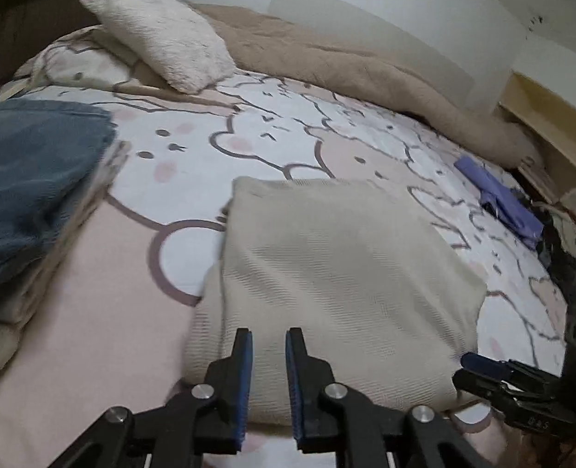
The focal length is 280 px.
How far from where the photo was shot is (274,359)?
16.2 centimetres

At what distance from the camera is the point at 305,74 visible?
34.99 inches

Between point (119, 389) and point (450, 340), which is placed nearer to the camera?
point (119, 389)

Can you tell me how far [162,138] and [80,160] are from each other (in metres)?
0.242

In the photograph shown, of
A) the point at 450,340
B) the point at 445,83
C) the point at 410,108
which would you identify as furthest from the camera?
the point at 445,83

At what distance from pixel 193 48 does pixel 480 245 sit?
73.2cm

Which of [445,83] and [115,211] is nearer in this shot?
[115,211]

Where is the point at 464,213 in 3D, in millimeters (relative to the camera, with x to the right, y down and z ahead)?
(407, -58, 564)

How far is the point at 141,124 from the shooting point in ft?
1.323

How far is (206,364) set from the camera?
15.2 cm

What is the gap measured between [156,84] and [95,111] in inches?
13.45

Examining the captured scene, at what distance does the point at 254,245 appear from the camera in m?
0.222

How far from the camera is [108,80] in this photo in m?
0.452

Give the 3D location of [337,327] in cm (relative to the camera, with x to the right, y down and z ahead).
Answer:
(3.7, 6.7, 19.4)

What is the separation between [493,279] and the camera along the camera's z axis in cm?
40.5

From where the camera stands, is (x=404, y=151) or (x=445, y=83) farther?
(x=445, y=83)

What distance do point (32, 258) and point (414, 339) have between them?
0.282m

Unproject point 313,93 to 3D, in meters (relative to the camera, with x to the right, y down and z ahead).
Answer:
(0.092, -0.477, 0.877)

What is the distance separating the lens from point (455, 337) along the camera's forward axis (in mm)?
225

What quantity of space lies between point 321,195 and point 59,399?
0.278m

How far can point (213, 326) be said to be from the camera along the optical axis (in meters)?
0.169

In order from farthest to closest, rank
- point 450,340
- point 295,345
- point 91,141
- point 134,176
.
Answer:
point 134,176
point 450,340
point 91,141
point 295,345

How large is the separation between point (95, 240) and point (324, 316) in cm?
20.7
